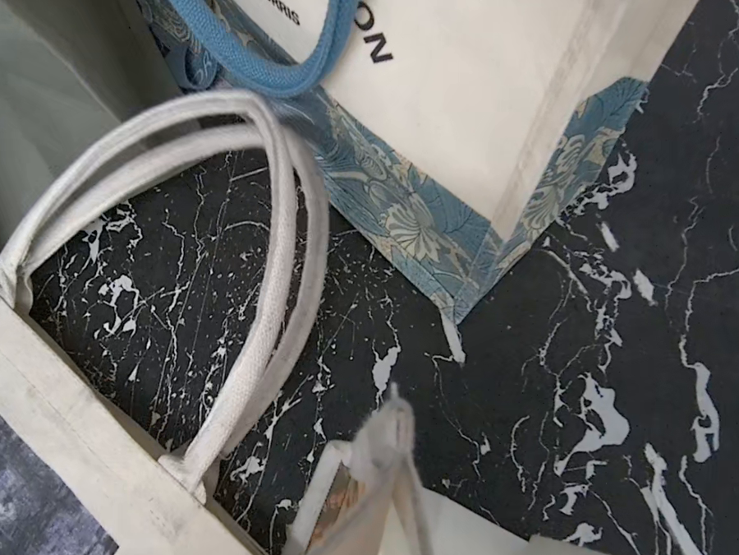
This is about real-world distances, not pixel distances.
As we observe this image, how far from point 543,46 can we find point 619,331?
214 millimetres

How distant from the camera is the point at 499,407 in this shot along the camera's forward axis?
337 millimetres

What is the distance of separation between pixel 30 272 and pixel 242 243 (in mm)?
155

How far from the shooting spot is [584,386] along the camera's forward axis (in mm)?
341

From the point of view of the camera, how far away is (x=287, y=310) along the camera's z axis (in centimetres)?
35.1

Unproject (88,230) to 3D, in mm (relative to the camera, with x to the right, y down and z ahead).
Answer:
(-206, -32, 379)

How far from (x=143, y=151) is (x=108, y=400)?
161 millimetres

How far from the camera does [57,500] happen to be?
0.30m

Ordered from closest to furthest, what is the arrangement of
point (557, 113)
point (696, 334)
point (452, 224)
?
point (557, 113), point (452, 224), point (696, 334)

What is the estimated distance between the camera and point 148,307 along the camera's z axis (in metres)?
0.36

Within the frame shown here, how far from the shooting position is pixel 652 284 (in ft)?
1.19

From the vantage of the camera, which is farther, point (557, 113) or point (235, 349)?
point (235, 349)

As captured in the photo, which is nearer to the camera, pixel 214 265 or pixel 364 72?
pixel 364 72

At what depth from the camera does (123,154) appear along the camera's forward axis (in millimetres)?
369

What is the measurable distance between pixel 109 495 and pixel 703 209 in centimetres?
39.8

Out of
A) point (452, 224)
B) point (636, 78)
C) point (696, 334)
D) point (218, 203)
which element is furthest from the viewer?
point (218, 203)

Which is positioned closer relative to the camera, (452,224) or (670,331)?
(452,224)

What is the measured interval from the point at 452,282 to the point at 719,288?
160 mm

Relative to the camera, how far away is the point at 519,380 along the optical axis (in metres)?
0.34

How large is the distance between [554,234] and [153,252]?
268 millimetres

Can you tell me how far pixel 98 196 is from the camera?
35.6cm

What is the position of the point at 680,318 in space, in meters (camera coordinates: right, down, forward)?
(0.179, 0.024, 0.355)

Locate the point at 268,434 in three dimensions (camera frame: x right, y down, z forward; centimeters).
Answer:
(-6.4, 9.1, 32.9)
